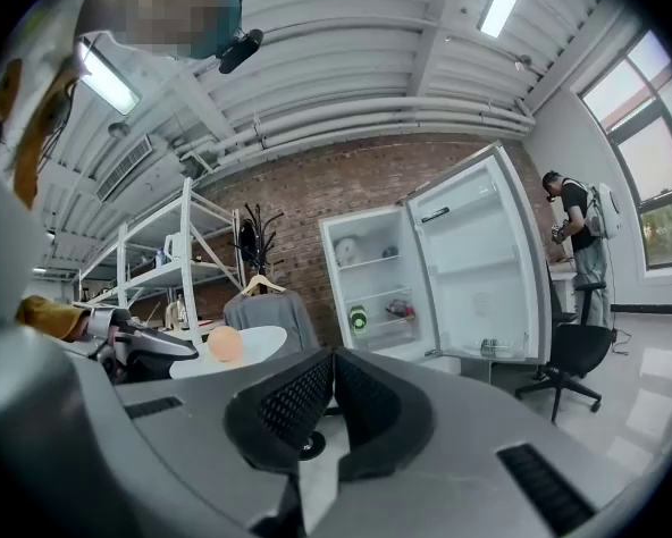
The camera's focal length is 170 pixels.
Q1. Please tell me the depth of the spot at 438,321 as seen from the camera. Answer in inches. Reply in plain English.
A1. The spot at 438,321 has a depth from the camera of 27.3 inches.

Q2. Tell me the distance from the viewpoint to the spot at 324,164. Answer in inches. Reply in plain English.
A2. From the lens, the spot at 324,164 is about 57.6 inches away.

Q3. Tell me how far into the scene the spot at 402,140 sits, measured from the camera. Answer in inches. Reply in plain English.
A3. The estimated depth of the spot at 402,140 from the camera is 56.7 inches.

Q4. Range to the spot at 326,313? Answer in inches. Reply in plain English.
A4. From the lens, the spot at 326,313 is about 54.0 inches away.

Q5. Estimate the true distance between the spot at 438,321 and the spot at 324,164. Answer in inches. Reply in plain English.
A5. Between the spot at 438,321 and the spot at 324,164, the distance is 61.3 inches.

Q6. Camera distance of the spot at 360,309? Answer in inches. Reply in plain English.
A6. The spot at 360,309 sits 40.2 inches from the camera.

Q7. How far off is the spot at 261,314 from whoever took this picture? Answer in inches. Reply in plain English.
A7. In this image, the depth of the spot at 261,314 is roughly 34.8 inches.

